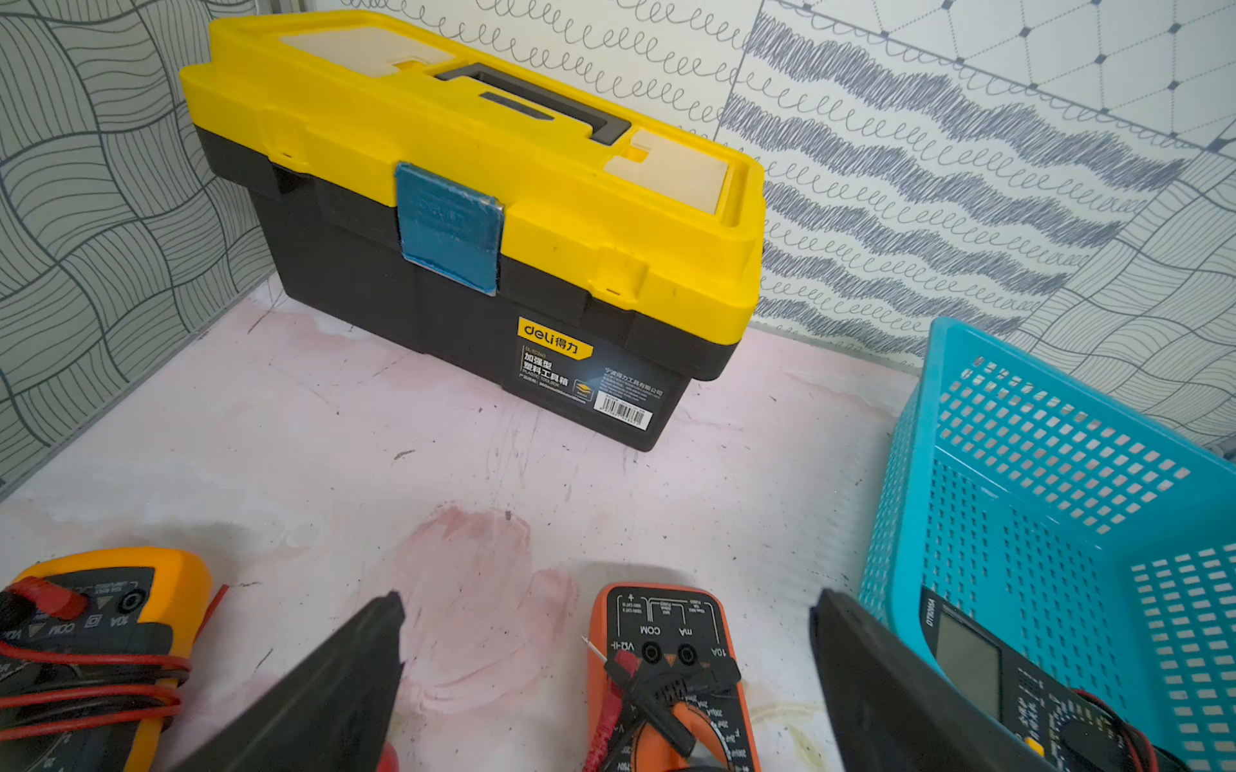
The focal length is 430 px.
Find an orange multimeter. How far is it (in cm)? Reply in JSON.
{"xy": [654, 620], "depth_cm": 23.2}
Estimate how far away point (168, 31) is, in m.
0.30
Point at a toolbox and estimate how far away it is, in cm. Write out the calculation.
Position in the image: (534, 234)
Edges: (181, 78), (745, 326)
Size in the image = √((745 − 181)² + (326 − 78)²) = 616 px
Real size ≈ 34.4 cm
Distance from the camera = focal length × real size ÷ size in the image = 430 × 34.4 ÷ 616 = 24.0 cm
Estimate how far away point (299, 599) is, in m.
0.23
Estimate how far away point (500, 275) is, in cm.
26.0
